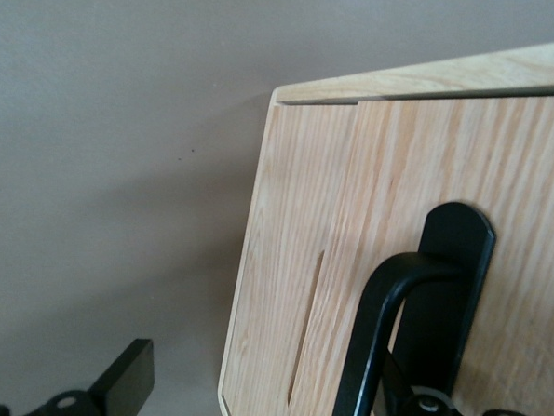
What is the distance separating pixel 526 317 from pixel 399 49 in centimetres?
33.4

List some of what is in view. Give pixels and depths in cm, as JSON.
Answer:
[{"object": "top drawer", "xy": [503, 190], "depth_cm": 12.3}]

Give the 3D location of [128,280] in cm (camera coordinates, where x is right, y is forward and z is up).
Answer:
(-13.5, 32.8, -6.6)

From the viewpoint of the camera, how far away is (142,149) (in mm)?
306

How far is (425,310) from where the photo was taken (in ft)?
0.470

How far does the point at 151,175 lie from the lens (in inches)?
12.35

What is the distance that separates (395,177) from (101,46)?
0.798 ft

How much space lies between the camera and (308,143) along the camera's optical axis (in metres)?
0.256

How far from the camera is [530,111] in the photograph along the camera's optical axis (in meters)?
0.118

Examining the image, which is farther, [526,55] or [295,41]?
[295,41]

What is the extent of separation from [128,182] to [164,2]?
14.7cm

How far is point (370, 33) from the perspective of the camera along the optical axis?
359 mm

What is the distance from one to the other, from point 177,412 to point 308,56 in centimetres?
38.8

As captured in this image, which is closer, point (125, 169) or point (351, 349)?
point (351, 349)

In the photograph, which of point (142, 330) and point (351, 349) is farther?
point (142, 330)

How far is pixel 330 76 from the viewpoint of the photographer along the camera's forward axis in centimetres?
35.3

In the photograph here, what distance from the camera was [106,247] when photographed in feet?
1.031

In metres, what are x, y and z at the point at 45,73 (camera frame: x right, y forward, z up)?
(-0.171, 0.268, 0.099)
